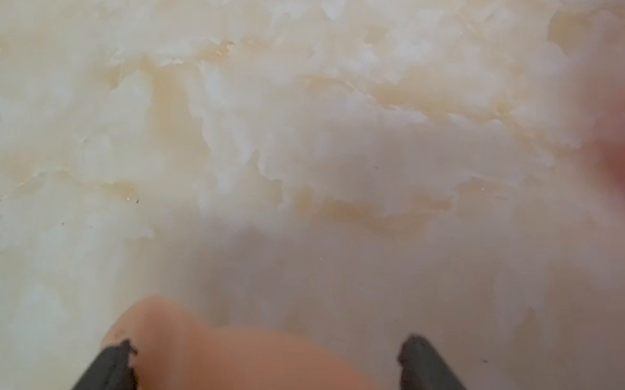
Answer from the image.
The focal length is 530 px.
what depth is the point at (619, 344) at
Answer:
around 0.184m
how far away is the point at (362, 227) from the camera in this shot
Answer:
around 0.207m
The point at (590, 37) farther than the point at (482, 369) by?
Answer:
around 0.032m
